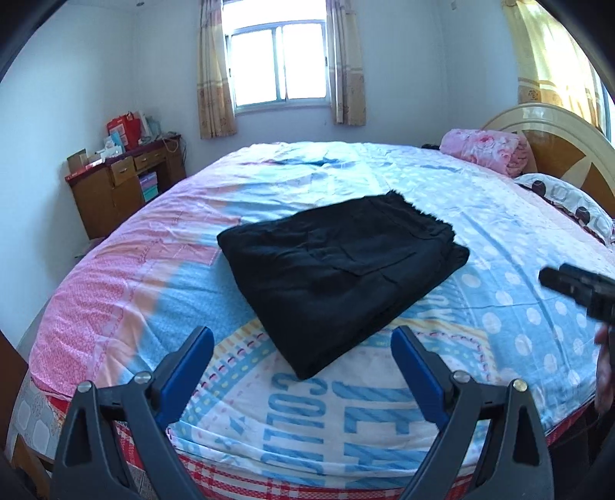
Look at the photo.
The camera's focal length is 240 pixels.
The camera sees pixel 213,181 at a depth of 0.575 m.
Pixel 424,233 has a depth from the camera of 0.296 m.
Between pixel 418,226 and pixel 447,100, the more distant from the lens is pixel 447,100.
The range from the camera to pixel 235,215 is 0.439 m.
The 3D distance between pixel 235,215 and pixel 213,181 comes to 0.214 m.
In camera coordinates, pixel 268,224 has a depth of 0.304 m.
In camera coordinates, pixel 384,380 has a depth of 0.180 m.
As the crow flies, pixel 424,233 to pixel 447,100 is 2.545 m.
